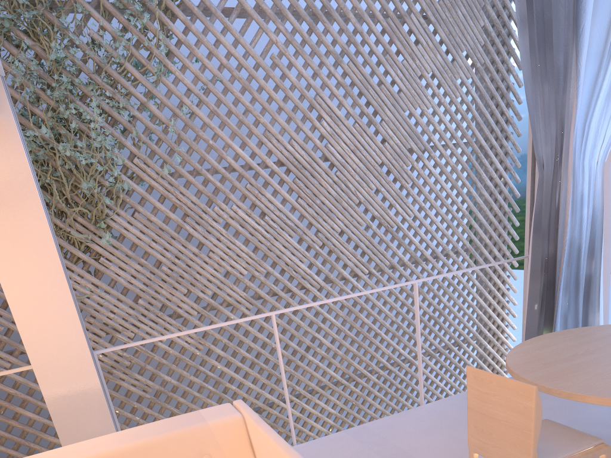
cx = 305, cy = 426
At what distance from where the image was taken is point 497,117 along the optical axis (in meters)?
3.78

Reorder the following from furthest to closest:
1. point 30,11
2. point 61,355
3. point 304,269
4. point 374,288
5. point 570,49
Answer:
point 374,288 → point 304,269 → point 30,11 → point 570,49 → point 61,355

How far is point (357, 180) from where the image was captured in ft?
10.9

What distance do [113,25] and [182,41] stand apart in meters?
1.40

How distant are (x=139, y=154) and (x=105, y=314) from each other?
0.88 meters

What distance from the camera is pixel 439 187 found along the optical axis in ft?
16.1

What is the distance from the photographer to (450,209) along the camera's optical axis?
3787 mm

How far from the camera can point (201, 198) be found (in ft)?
13.4

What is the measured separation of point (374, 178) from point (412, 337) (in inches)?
47.6

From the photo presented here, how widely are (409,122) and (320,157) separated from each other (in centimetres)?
71

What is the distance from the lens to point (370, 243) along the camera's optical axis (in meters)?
3.54

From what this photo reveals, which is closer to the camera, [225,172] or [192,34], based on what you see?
[225,172]

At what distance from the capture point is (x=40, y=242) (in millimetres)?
1221

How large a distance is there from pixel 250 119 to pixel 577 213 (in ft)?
10.5

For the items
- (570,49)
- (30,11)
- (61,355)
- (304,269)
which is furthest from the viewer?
(304,269)

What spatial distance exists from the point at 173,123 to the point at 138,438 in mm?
2220

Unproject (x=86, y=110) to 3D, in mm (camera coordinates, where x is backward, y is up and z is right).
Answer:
(-2480, 1599, -1108)

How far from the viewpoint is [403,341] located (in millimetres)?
3925

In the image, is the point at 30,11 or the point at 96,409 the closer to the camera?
the point at 96,409

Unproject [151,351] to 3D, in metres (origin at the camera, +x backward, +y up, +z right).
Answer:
(-3.04, 0.46, -0.95)

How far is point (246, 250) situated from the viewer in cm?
309

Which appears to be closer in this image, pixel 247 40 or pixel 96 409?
pixel 96 409

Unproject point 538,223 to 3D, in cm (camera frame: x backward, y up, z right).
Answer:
(-179, 74, 85)
